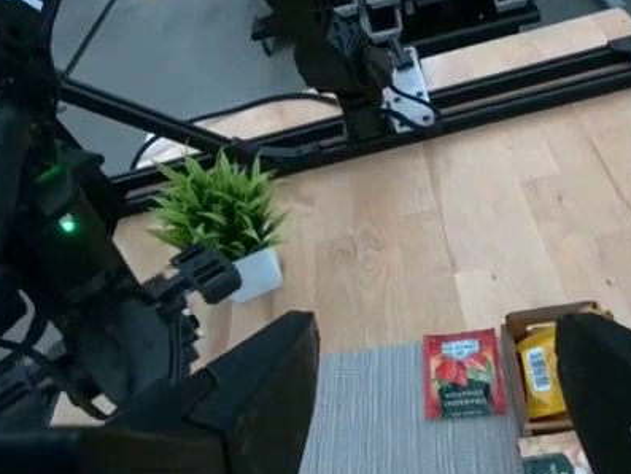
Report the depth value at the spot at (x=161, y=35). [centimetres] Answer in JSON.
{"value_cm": 331.8}
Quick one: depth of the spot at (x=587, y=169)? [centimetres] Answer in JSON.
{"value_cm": 52.2}
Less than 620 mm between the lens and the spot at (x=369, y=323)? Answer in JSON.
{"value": true}
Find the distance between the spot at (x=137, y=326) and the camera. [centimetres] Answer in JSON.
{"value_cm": 33.8}
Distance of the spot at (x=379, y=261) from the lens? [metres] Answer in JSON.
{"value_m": 0.540}
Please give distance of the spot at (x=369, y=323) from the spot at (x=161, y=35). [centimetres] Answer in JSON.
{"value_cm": 327.1}
